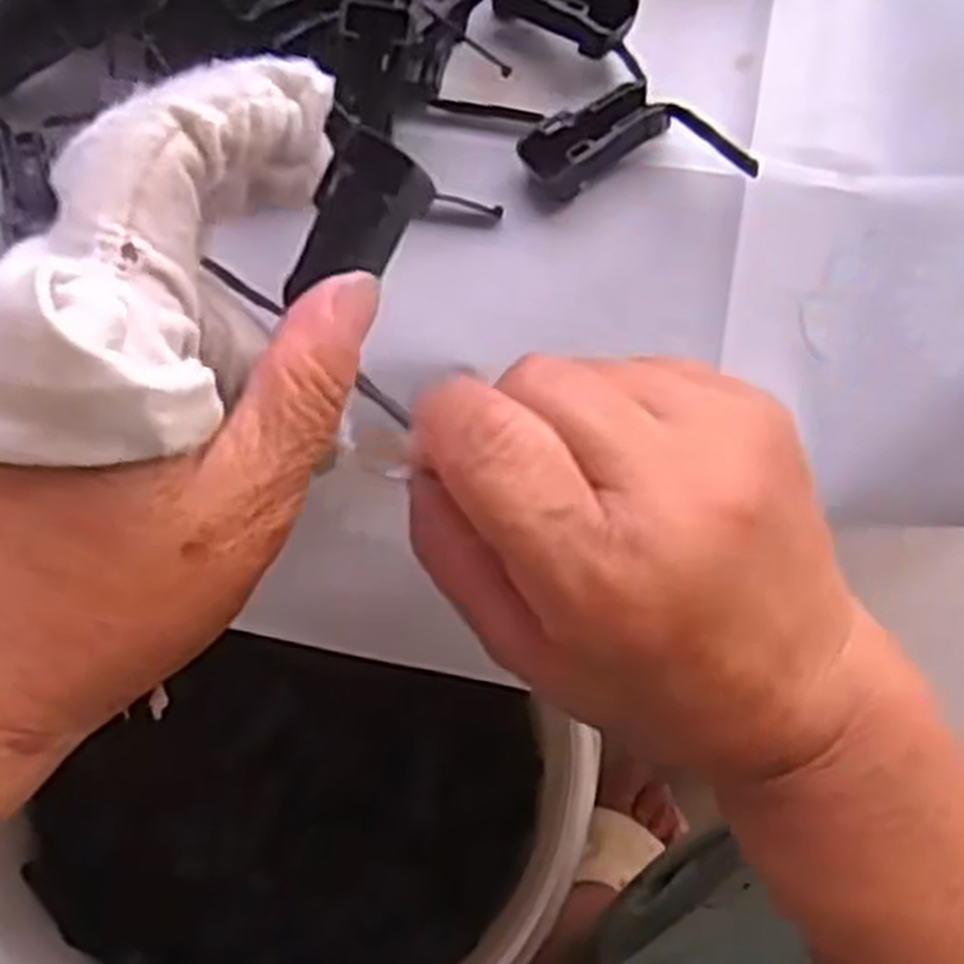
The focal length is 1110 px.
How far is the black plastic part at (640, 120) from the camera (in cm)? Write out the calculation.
Opposite edges: (530, 180), (744, 149)
Real size ≈ 6.5 cm
Apparent size = sqrt((744 - 530)^2 + (180 - 149)^2) = 216 px
Depth = focal length * real size / apparent size = 1110 * 6.5 / 216 = 33.4 cm
